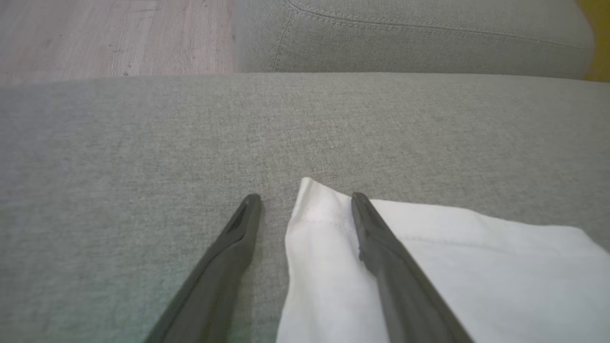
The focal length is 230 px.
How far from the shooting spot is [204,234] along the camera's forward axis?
3.62 inches

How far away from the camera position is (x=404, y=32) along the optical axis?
257mm

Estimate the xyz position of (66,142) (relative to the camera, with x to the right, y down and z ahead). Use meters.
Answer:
(-0.111, -0.019, 0.104)

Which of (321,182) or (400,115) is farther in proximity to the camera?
(400,115)

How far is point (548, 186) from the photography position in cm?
13.1

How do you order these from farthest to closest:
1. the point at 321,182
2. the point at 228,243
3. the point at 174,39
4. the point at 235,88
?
the point at 174,39, the point at 235,88, the point at 321,182, the point at 228,243

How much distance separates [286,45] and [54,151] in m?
0.23

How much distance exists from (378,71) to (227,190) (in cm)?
25.2

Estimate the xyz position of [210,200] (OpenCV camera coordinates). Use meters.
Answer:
(-0.041, 0.008, 0.101)

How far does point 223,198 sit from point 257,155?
0.089 ft

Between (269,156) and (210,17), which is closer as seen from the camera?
(269,156)

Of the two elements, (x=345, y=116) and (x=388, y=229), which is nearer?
(x=388, y=229)

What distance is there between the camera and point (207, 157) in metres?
0.11

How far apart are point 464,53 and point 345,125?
264mm

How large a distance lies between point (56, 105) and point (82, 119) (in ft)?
0.06

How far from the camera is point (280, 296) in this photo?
80mm

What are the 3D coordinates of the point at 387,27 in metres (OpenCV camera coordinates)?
(0.090, -0.170, 0.252)

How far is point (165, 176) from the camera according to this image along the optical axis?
3.88 inches

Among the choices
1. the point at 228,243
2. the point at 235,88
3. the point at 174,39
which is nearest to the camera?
the point at 228,243

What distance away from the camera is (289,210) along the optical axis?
10.3 centimetres

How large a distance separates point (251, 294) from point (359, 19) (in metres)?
0.28

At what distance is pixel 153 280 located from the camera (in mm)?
79

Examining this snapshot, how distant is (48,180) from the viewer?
0.09 metres
